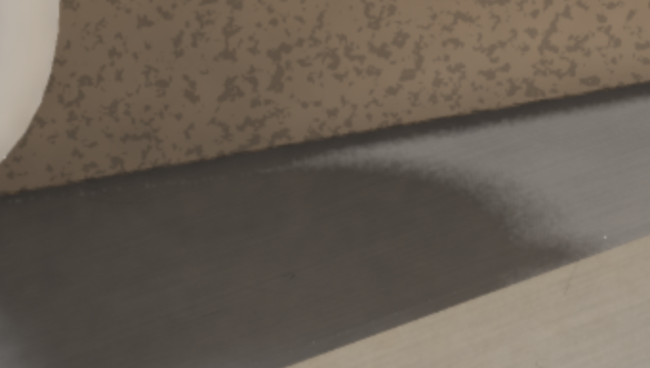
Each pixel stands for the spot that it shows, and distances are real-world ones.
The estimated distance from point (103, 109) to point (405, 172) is 5cm.
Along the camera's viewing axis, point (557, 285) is 32cm out.
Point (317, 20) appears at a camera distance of 37cm.
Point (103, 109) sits 36cm from the camera.
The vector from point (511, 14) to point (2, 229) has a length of 10cm.
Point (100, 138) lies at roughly 37cm from the camera.
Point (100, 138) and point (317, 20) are 4cm apart.
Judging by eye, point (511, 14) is 38cm from the camera.
